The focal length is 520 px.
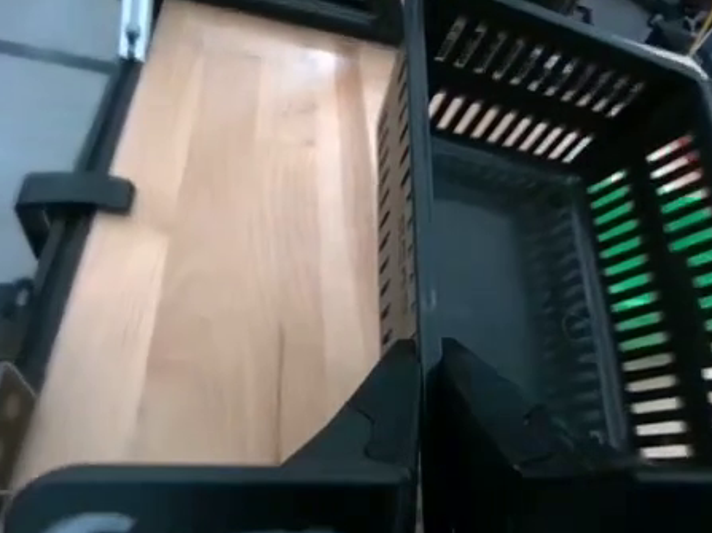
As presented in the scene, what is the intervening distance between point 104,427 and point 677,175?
10.18 inches

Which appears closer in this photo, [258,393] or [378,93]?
[258,393]

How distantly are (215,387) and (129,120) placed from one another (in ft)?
0.694

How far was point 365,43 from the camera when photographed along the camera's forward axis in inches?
20.45

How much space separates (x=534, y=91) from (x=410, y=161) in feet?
0.302

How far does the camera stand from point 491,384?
8.2cm

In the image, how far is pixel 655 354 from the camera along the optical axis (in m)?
0.173

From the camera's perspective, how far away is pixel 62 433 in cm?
23.4

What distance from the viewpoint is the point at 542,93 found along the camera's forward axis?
18.7 cm

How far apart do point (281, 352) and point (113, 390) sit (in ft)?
0.277

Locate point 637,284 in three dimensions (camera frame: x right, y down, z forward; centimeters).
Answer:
(10.2, 0.6, 18.5)

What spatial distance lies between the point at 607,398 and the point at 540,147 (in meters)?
0.099

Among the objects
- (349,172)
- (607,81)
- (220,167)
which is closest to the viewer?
(607,81)

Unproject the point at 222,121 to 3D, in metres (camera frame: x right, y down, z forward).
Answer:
(-0.100, -0.108, 0.392)

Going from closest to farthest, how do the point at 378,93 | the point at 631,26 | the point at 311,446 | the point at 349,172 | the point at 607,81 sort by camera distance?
the point at 311,446 < the point at 607,81 < the point at 349,172 < the point at 378,93 < the point at 631,26

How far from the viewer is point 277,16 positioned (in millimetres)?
500

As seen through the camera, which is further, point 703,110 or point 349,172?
point 349,172

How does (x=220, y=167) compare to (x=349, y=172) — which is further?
(x=349, y=172)

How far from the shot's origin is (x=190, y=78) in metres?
0.412

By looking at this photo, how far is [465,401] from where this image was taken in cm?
7.6

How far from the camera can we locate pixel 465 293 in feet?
0.574

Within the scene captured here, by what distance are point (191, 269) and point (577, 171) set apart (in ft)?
0.696

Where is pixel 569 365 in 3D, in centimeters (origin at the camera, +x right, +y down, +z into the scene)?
(7.4, 3.4, 17.7)
